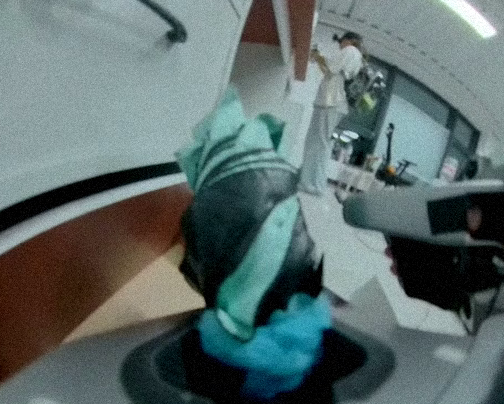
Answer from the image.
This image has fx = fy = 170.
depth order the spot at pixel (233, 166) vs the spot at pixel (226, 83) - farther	the spot at pixel (226, 83)
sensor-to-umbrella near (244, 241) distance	66 mm
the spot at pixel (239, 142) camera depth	78 mm
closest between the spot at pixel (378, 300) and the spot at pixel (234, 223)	the spot at pixel (234, 223)
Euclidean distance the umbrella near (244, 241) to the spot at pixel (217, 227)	14 mm
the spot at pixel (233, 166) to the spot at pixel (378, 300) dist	228 mm
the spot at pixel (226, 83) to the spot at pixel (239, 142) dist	169 mm
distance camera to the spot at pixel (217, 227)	71 mm
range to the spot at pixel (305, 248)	71 mm
